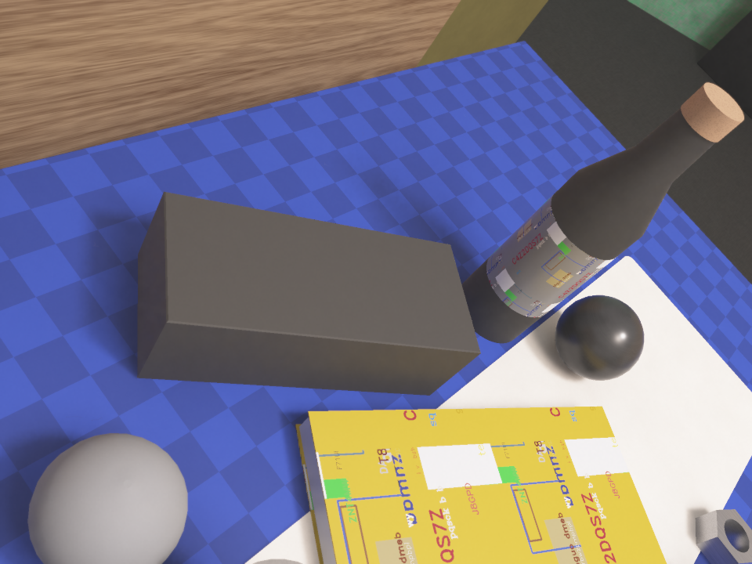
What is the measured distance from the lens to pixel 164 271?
36.9cm

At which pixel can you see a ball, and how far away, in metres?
[599, 338], 0.527 metres

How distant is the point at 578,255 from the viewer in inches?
18.48

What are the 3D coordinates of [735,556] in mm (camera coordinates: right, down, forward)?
(259, 198, 515)

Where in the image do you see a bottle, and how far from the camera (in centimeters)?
(591, 219), 45.1 centimeters

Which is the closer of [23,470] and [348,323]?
[23,470]

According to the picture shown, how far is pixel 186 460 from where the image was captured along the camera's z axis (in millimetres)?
384

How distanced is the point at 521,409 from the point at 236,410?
0.653 feet

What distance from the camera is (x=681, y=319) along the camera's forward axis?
69.2 cm

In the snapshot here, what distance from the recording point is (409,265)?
0.457 metres

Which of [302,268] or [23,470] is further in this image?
[302,268]

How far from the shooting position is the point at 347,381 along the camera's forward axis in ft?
1.466

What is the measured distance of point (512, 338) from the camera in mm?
551

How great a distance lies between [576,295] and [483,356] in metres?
0.145

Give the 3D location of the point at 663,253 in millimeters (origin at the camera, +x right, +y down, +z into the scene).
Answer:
(301, -30, 749)

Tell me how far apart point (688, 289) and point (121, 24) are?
1.918 feet

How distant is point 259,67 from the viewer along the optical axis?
734mm

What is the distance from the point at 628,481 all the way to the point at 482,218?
0.813 feet

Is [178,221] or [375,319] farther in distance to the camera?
[375,319]
